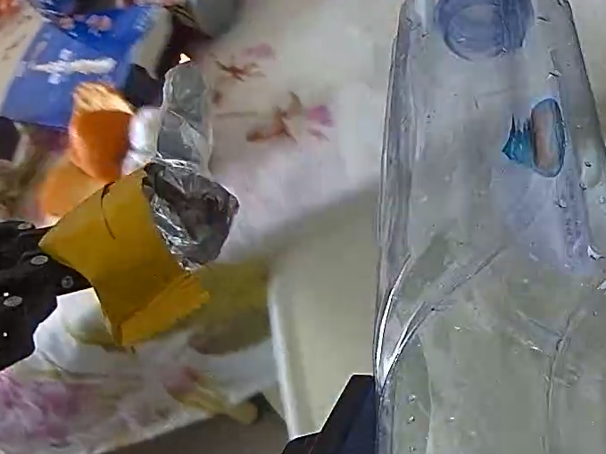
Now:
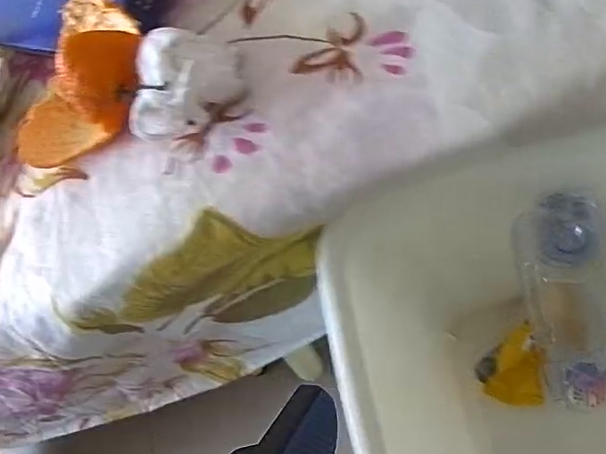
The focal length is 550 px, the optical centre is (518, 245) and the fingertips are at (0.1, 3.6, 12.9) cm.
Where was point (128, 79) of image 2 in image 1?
[124, 147]
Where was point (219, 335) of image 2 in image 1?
[203, 367]
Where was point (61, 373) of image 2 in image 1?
[68, 387]
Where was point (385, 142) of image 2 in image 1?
[307, 188]
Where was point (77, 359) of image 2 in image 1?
[82, 374]
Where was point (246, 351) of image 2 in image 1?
[228, 383]
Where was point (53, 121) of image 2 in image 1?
[69, 182]
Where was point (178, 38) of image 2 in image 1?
[160, 114]
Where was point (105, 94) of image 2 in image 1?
[108, 158]
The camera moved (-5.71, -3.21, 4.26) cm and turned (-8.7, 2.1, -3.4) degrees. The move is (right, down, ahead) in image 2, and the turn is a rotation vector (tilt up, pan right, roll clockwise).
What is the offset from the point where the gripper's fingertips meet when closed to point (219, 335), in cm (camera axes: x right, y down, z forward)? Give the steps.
In image 1: (203, 367)
Lens distortion: too large to triangulate
Depth by eye ≈ 28.7 cm
Right of the camera ≈ -17.6 cm
Down from the camera ≈ 5.3 cm
Offset = (right, down, depth) - fingertips = (-17.6, 5.3, 28.7) - (0.1, 3.6, 12.9) = (-17.7, 1.7, 15.8) cm
Between the fingers? no
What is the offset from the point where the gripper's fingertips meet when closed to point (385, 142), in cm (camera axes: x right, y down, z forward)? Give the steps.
In image 1: (307, 188)
Lens distortion: too large to triangulate
Depth by eye ≈ 19.1 cm
Right of the camera ≈ -4.8 cm
Down from the camera ≈ -3.7 cm
Offset = (right, down, depth) - fingertips = (-4.8, -3.7, 19.1) - (0.1, 3.6, 12.9) = (-4.9, -7.3, 6.2) cm
Between the fingers? no
